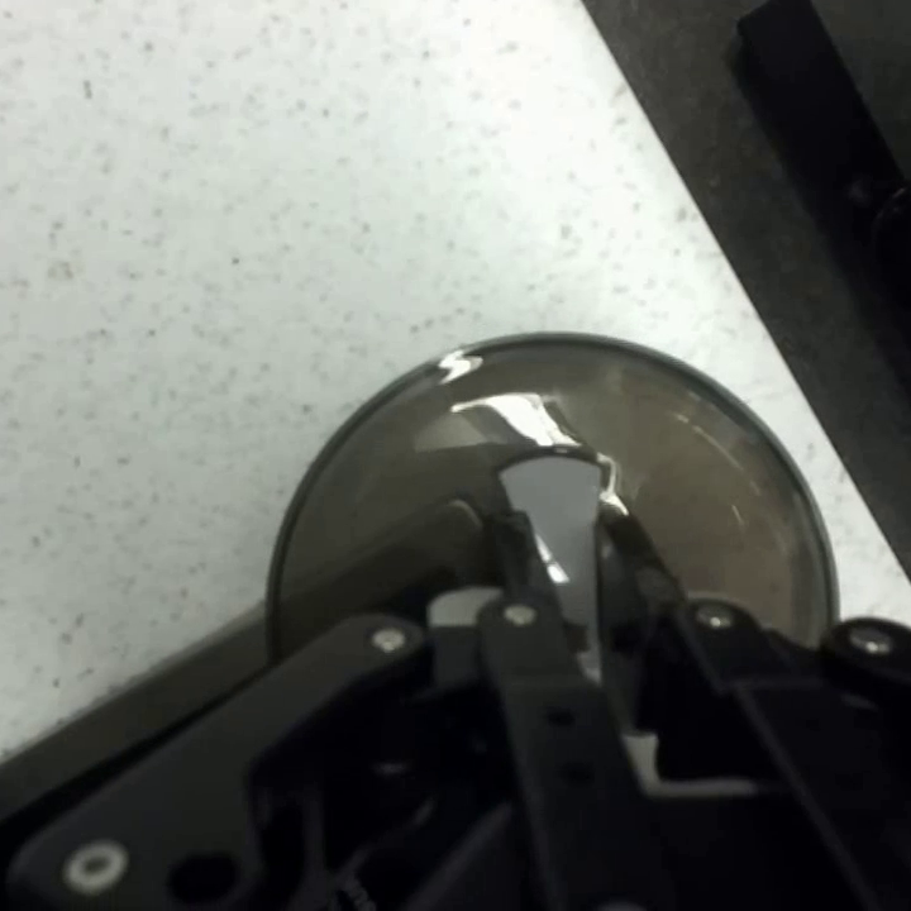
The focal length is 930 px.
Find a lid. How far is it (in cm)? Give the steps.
Pixel: (533, 406)
Opposite edges: (296, 495), (805, 487)
Apparent size = √((805 − 296)² + (495 − 487)²) = 509 px
Real size ≈ 9.6 cm
Distance = focal length × real size ÷ apparent size = 930 × 9.6 ÷ 509 = 17.5 cm
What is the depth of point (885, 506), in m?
1.019
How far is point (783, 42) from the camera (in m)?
0.940
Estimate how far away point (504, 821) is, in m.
0.091
